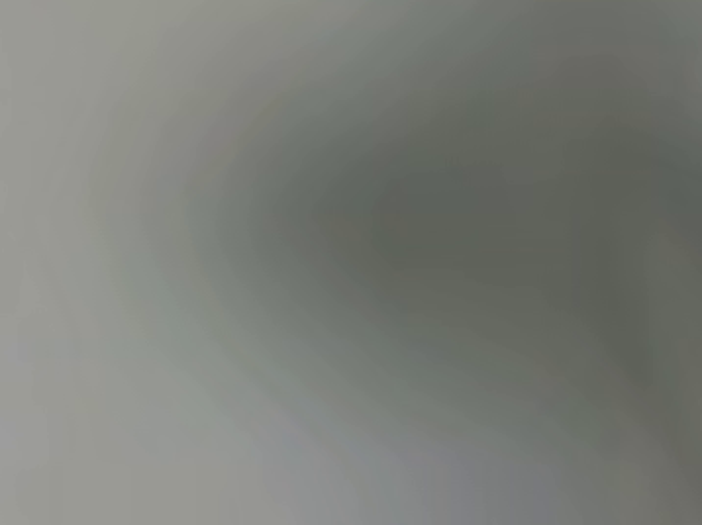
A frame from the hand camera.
Prompt: From this vantage point, how far off is the spot at column 628, row 406, in cm? Number only.
Response: 23.9

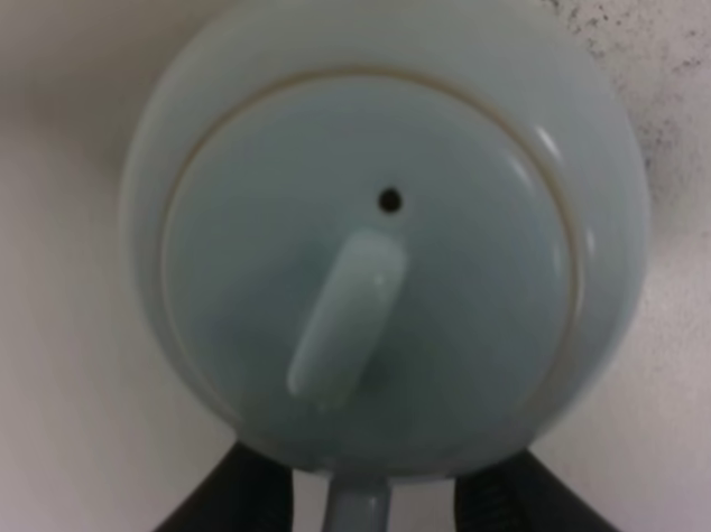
Prompt: From this vantage point, how far off is the spot at column 134, row 497, in cm? Number only.
Response: 18.0

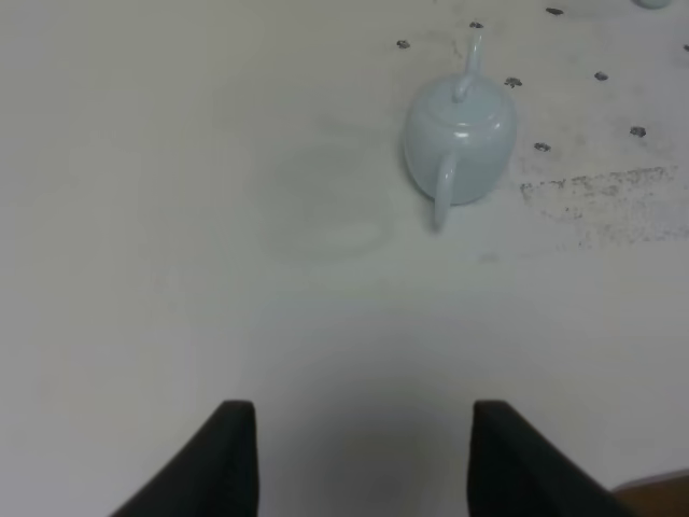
Prompt: From this vantage point, how far off is the spot at column 51, row 380, in cm? Number only.
Response: 36.8

